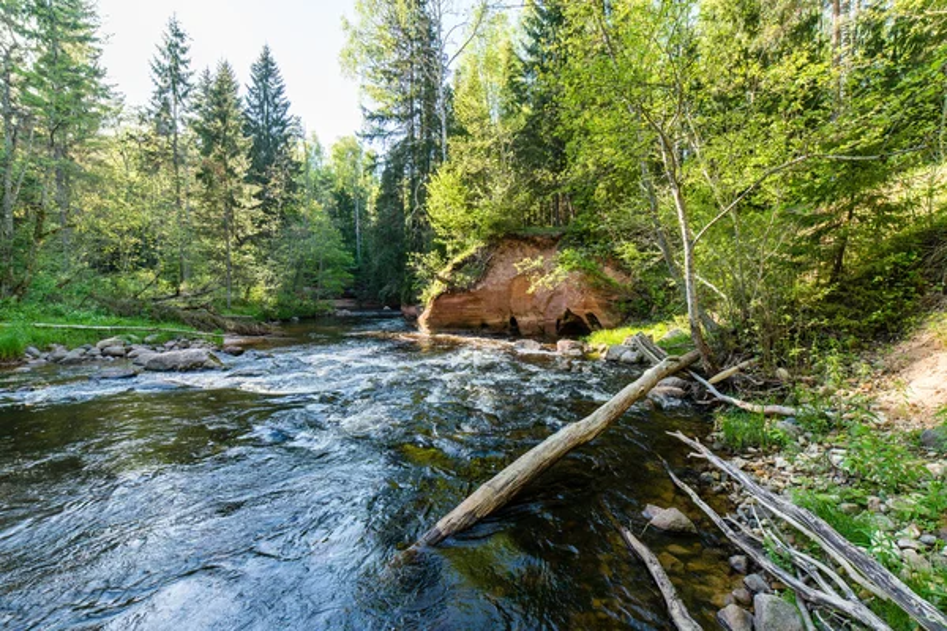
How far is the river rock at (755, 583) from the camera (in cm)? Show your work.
Endpoints: (749, 574), (767, 593)
Actual span: about 18.9 cm
Span in the image = sqrt((767 - 749)^2 + (593 - 574)^2) = 26 px
Focal length: about 380 px
Distance from the camera = focal length * actual span / span in the image = 380 * 18.9 / 26 = 276.2 cm
